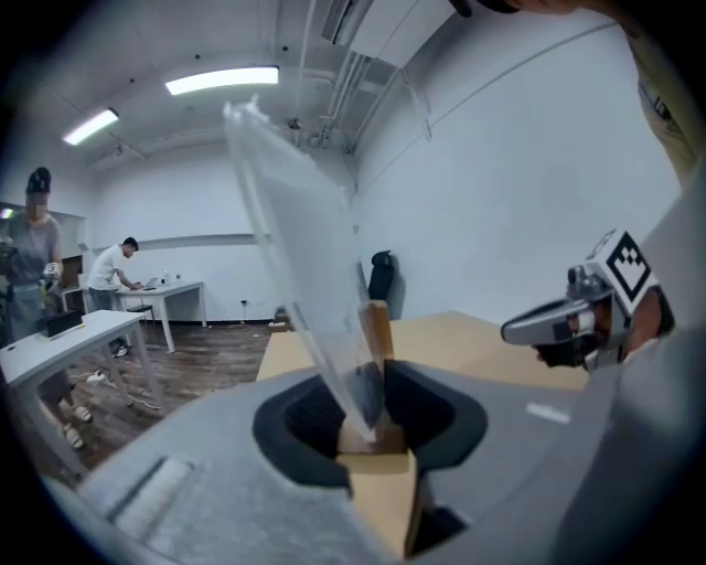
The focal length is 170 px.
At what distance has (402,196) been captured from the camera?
1.374 meters

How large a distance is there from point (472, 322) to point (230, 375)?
6.298ft

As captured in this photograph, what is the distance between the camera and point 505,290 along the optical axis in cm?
63.1

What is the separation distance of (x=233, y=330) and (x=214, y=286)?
2.389 ft

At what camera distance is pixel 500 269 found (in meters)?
0.657

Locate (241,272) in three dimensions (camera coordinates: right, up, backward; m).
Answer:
(-1.767, 0.116, -2.165)

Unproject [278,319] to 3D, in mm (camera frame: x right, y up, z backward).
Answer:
(-1130, -553, -2142)

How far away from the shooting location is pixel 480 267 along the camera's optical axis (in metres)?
0.759

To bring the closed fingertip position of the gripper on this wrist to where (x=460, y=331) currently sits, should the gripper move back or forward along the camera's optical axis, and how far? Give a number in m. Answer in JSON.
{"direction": "forward", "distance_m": 0.513}

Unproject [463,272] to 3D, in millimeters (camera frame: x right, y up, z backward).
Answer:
(593, 44, -860)

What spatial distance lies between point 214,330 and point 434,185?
3124 mm

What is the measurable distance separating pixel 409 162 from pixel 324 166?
1.630 metres

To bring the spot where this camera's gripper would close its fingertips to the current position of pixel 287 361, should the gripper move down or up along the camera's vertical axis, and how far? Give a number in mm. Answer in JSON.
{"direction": "down", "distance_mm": 181}

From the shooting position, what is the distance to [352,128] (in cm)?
186.3

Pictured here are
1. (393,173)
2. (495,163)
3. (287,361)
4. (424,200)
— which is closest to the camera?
(287,361)

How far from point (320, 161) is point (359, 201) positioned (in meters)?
0.910

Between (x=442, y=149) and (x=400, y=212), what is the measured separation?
0.623 meters

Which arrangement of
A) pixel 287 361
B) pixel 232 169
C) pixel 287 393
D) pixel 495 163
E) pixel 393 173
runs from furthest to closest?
pixel 232 169
pixel 393 173
pixel 495 163
pixel 287 361
pixel 287 393

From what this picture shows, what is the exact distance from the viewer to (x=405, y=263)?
139.4 cm

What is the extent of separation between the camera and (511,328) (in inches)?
5.67

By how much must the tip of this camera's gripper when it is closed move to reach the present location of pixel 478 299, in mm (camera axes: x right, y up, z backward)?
(623, -53, -667)

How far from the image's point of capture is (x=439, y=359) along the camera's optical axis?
441 mm

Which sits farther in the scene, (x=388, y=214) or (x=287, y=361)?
(x=388, y=214)

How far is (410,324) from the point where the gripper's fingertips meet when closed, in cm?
67.4

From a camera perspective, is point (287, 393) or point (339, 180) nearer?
point (287, 393)

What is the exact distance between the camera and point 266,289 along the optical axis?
91.81 inches

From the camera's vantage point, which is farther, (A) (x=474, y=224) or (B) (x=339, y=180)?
(B) (x=339, y=180)
